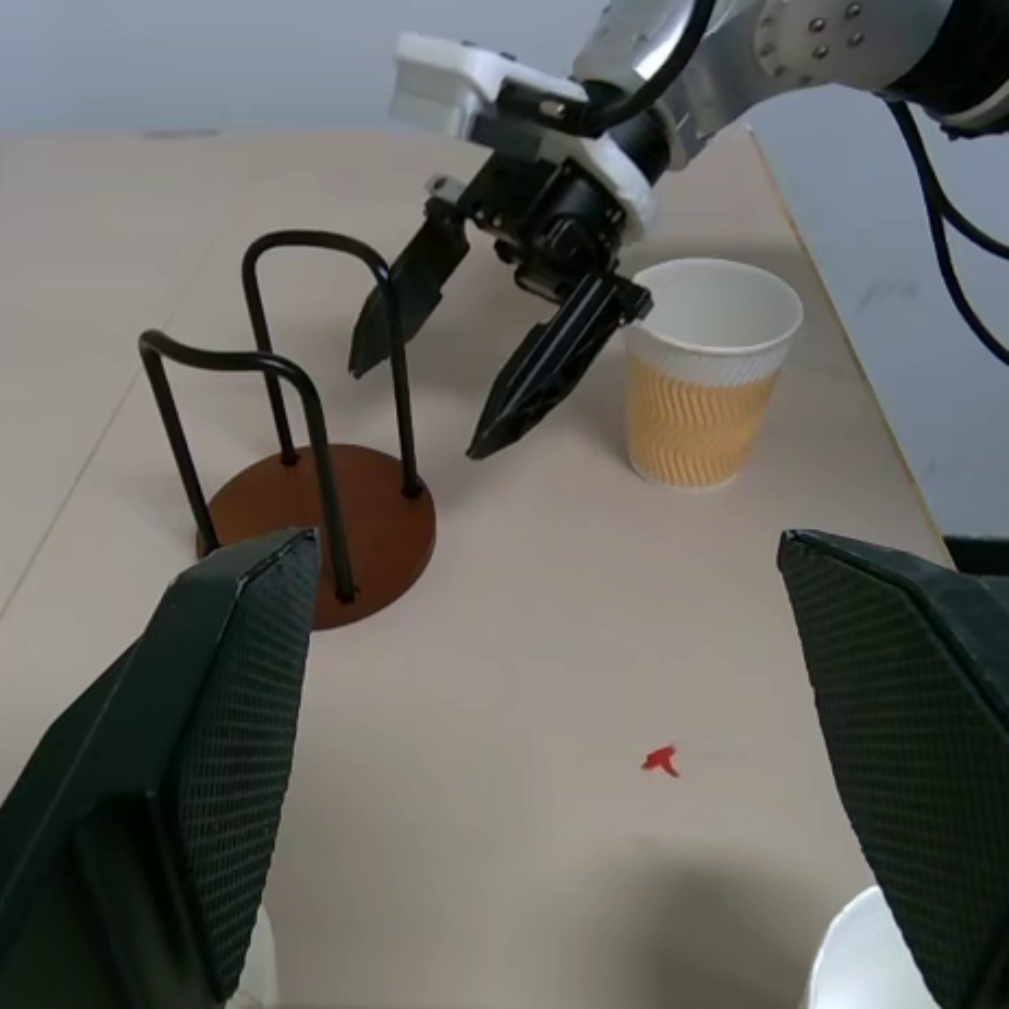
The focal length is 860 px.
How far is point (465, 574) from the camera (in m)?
0.364
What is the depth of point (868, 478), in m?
0.392
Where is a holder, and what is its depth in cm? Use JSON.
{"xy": [367, 497], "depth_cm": 38.9}
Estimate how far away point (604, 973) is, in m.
0.255
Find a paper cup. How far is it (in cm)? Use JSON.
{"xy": [707, 354], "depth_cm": 32.4}
